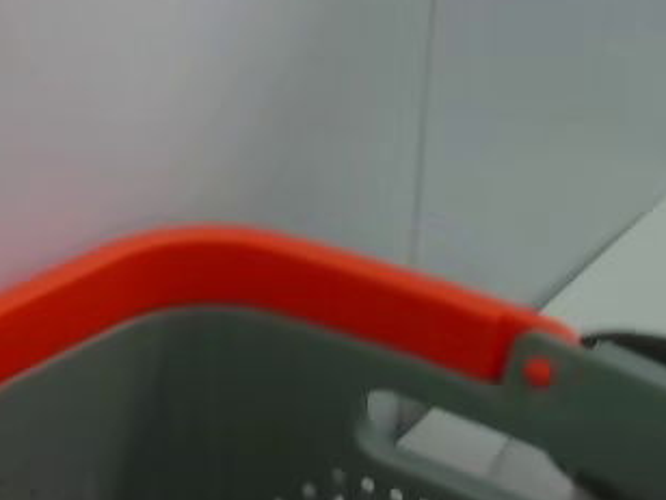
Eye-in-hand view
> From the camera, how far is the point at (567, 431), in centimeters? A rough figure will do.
approx. 37 centimeters
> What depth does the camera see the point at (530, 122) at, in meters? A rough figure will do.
approx. 0.63 meters
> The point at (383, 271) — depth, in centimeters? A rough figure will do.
approx. 38 centimeters
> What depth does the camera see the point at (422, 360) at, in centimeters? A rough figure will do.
approx. 38 centimeters
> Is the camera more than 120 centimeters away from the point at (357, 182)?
no
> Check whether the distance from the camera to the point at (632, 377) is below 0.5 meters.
yes
